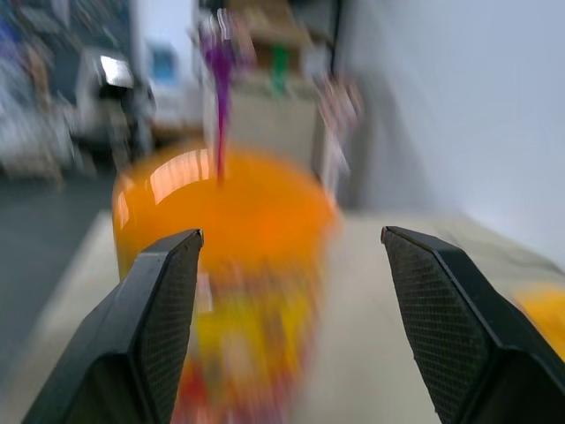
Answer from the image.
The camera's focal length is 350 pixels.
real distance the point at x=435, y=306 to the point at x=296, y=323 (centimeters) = 15.3
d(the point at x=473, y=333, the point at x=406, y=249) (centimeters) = 3.1
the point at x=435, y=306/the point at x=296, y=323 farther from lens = point at x=296, y=323
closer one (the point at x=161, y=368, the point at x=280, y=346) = point at x=161, y=368
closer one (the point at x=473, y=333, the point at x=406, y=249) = point at x=473, y=333
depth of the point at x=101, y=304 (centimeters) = 6.4
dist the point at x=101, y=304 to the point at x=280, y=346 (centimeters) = 16.9
